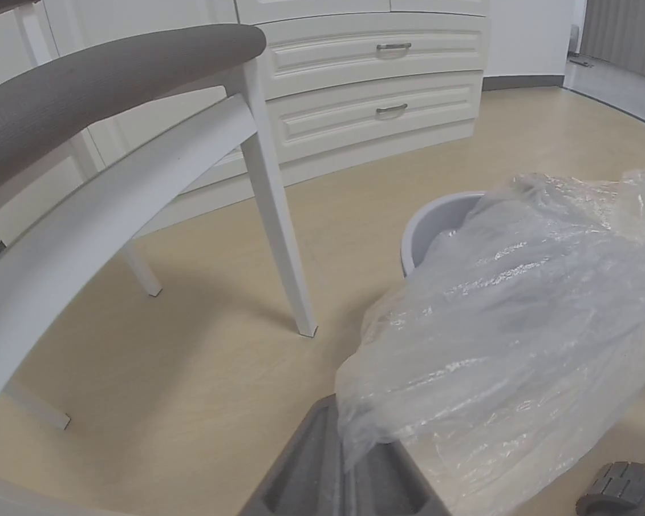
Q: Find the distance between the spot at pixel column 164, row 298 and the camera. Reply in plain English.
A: 59.5 cm from the camera.
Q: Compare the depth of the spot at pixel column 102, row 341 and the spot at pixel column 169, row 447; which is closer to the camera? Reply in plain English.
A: It's the spot at pixel column 169, row 447.
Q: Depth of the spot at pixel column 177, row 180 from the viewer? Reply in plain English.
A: Depth: 18.0 cm.
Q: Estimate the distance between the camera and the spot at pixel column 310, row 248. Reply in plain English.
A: Approximately 65.7 cm.
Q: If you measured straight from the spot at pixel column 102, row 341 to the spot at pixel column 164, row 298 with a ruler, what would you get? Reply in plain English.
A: About 16.1 cm.
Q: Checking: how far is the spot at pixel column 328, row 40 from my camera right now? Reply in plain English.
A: That's 62.2 cm.
